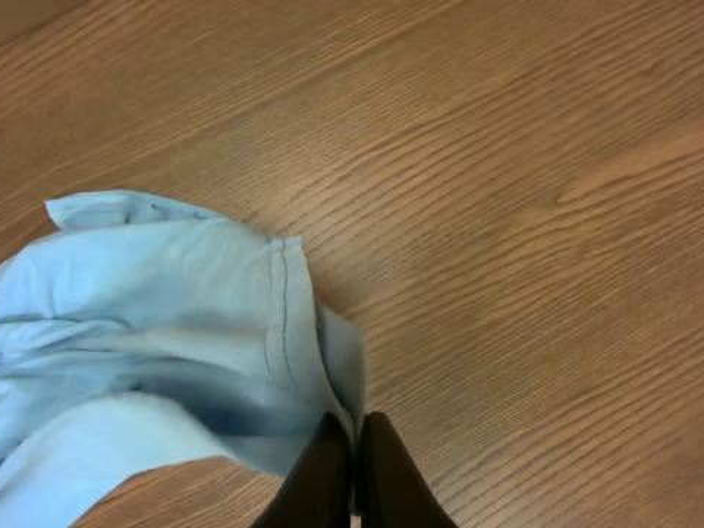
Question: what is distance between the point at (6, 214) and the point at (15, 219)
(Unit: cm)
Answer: 0.9 cm

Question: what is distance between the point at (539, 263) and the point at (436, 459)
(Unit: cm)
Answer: 19.7 cm

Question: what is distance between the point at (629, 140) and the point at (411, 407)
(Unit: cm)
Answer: 31.7 cm

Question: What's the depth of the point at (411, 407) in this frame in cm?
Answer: 42.1 cm

